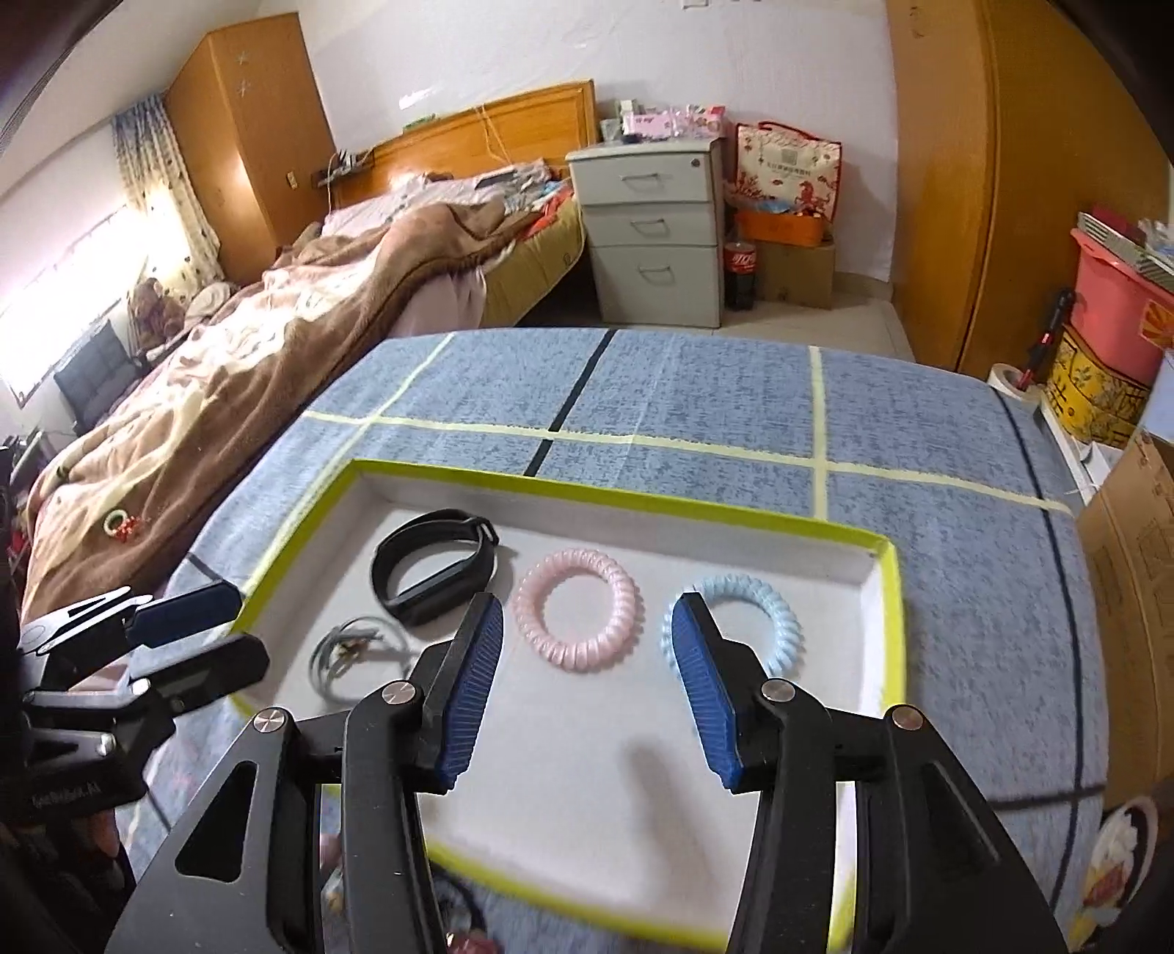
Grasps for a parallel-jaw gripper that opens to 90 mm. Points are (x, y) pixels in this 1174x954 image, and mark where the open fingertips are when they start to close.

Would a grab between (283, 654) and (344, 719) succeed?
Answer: No

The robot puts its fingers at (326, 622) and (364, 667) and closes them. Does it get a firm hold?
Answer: Yes

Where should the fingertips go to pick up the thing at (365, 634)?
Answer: [[307, 623], [370, 683]]

